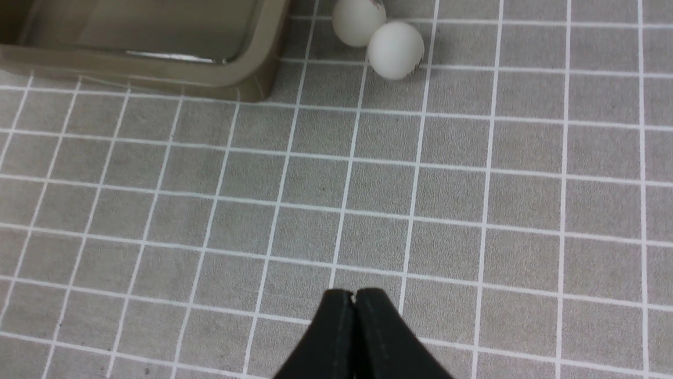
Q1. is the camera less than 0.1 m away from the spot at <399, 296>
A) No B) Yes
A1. A

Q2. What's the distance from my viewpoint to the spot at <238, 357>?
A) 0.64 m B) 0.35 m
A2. B

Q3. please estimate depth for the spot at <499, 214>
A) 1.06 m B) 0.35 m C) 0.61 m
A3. B

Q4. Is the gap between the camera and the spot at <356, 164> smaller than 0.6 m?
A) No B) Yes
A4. B

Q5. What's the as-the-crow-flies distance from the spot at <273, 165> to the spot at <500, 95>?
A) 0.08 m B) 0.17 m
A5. B

